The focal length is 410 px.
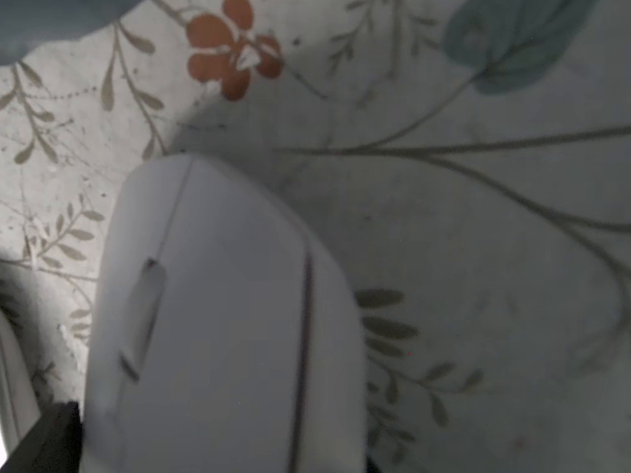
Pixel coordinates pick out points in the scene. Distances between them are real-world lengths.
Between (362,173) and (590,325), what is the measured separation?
0.047 meters

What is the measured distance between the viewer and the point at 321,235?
91mm

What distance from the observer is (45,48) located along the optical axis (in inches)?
3.08

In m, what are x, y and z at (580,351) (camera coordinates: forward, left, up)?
(0.096, -0.046, -0.019)

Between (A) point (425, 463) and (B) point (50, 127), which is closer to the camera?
(B) point (50, 127)

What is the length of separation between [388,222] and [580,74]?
37 millimetres

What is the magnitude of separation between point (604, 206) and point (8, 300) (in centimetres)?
13.4

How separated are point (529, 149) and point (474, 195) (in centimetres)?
1.1

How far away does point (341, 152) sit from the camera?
0.085m

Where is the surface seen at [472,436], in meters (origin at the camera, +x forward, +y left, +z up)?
(0.104, -0.030, -0.038)

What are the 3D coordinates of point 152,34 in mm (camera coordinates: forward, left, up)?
(77, 33, 39)

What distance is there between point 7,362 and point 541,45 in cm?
12.9

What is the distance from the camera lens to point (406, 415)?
0.104 m

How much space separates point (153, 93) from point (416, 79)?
5.1cm

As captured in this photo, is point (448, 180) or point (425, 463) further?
point (425, 463)

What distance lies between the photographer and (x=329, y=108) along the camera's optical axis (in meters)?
0.082

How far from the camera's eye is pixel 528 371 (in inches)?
3.87

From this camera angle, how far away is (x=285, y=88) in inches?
3.18

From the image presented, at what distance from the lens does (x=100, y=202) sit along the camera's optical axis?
0.090 metres

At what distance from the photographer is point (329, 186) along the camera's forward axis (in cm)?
8.7
